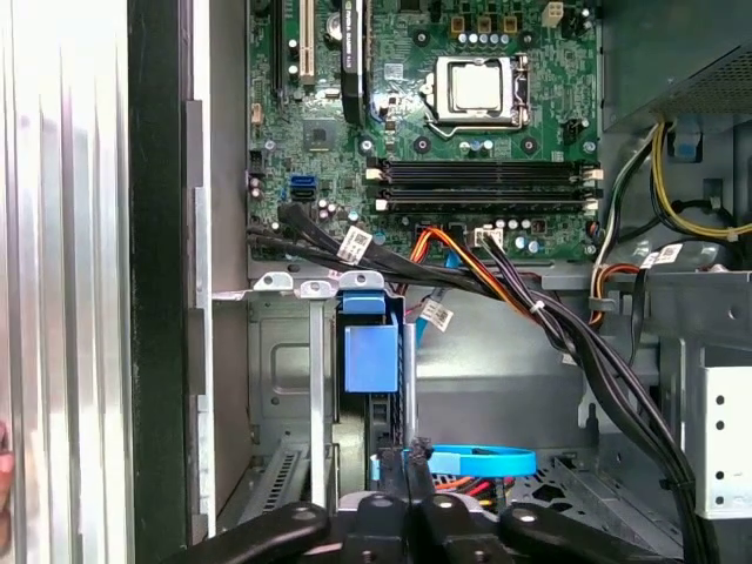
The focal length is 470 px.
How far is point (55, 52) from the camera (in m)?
0.33
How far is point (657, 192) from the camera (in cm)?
30.3
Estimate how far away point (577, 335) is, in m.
0.26
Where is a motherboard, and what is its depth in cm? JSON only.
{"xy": [403, 116], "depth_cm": 32.3}
